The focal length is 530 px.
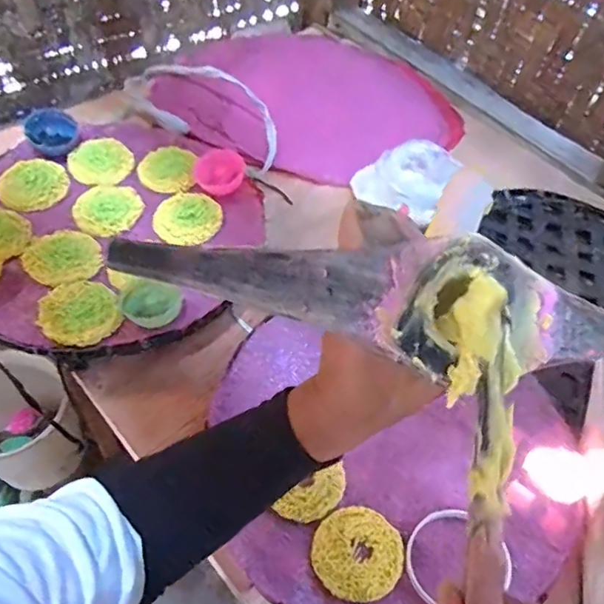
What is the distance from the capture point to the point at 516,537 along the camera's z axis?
467 mm

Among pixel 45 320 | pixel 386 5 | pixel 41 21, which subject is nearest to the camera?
pixel 45 320

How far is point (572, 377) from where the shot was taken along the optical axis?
1.939ft

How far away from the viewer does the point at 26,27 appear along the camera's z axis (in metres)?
0.937

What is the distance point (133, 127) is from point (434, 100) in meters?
0.481

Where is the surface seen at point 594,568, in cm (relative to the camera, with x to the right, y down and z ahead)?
(25.8, 23.5, 44.9)

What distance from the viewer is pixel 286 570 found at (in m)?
0.434

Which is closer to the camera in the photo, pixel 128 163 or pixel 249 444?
pixel 249 444

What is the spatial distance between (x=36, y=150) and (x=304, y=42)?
55.2 centimetres

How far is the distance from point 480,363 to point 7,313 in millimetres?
479

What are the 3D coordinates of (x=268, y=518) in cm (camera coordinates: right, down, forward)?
(-3.1, 19.6, 46.4)

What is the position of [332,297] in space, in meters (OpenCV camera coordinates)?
(0.013, -0.002, 0.225)

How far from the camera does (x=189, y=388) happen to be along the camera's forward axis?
547mm

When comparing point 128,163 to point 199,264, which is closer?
point 199,264

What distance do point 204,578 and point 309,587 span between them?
891mm

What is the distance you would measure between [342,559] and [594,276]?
48.8 cm

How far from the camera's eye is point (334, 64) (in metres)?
0.971

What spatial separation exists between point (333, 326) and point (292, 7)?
45.99 inches

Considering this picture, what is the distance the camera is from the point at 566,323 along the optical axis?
268mm

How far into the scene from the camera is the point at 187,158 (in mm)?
690

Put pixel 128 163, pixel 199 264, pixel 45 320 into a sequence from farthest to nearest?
pixel 128 163, pixel 45 320, pixel 199 264

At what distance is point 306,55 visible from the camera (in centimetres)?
99.8

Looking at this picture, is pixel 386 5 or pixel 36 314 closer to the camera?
pixel 36 314
